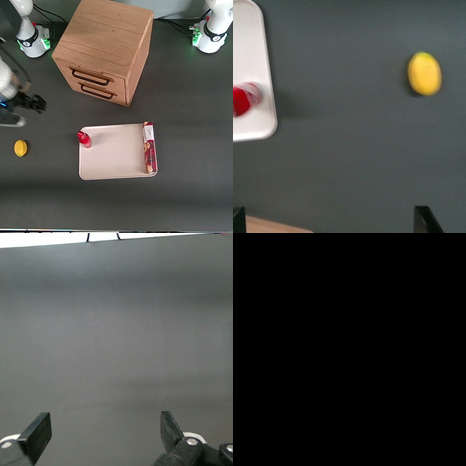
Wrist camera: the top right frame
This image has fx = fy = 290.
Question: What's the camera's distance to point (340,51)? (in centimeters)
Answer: Close to 56 cm.

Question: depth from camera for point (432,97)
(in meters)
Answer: Somewhere near 0.60 m.

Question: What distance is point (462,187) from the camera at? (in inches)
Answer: Approximately 25 in.

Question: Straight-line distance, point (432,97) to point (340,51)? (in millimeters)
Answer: Around 213 mm.

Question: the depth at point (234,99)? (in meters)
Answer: Around 0.43 m.

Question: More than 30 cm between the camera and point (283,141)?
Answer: yes

